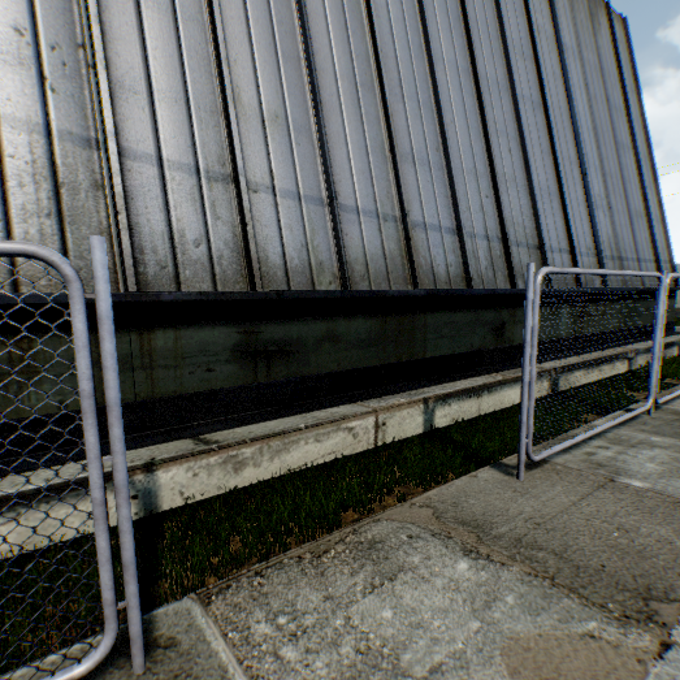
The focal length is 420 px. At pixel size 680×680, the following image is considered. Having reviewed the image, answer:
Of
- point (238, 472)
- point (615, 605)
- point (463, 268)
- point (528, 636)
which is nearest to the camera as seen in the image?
point (528, 636)

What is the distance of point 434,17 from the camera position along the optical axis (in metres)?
8.52

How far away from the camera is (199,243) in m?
4.77

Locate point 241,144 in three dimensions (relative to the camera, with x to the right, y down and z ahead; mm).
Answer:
(-1270, -2456, 5339)

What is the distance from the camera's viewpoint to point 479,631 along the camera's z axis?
2365 millimetres

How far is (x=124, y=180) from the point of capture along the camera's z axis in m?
4.38

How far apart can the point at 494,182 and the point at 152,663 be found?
9.26 metres

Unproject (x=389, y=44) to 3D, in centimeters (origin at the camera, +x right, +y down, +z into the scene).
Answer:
(82, -507, 751)

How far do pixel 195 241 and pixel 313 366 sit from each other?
2.19 meters

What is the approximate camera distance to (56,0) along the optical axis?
4282mm

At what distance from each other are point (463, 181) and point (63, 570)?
8.36 m

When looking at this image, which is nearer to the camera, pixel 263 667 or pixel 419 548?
pixel 263 667

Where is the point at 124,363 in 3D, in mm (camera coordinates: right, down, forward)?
(-2245, 249, 4185)

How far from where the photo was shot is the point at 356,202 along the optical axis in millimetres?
6420

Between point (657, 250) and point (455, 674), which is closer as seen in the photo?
point (455, 674)

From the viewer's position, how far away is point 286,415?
501cm

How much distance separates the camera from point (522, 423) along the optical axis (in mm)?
4315

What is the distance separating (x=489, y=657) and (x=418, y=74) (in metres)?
8.65

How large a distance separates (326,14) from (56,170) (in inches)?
197

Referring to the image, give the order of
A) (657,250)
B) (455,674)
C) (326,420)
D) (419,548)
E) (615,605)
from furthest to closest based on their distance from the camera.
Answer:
(657,250), (326,420), (419,548), (615,605), (455,674)

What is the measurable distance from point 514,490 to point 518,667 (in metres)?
2.17

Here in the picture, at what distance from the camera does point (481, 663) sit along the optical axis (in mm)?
2148

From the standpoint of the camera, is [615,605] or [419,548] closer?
[615,605]
